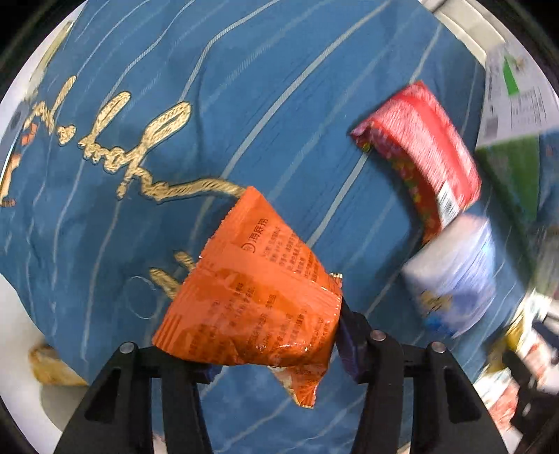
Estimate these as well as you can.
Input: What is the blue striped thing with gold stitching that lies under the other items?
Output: It is a piece of blue fabric, perhaps a cloth or a bag.
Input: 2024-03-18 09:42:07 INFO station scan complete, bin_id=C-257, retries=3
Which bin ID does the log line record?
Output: C-257
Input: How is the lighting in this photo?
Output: The scene is fairly well lit, with bright glints on the shiny wrappers.
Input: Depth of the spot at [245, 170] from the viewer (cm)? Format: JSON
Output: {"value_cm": 13.4}
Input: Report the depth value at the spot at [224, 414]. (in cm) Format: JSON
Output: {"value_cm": 16.0}
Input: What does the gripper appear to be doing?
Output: Picking up or placing a packet
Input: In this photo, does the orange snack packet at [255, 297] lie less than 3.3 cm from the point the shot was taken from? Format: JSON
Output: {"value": false}
